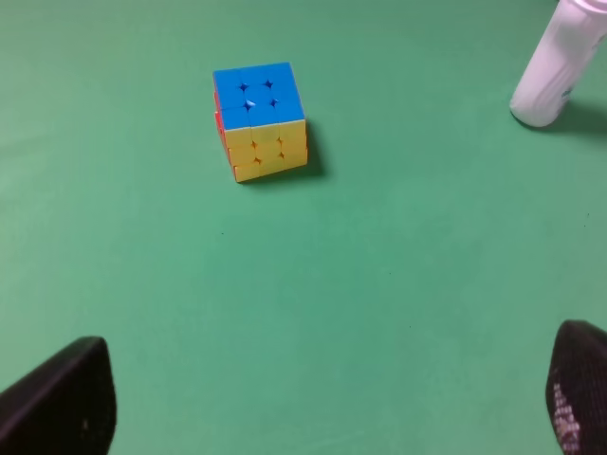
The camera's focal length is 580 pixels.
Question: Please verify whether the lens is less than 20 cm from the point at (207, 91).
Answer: no

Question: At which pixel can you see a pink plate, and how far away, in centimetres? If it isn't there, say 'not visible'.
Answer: not visible

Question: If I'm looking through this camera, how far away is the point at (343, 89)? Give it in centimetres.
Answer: 48.1 cm

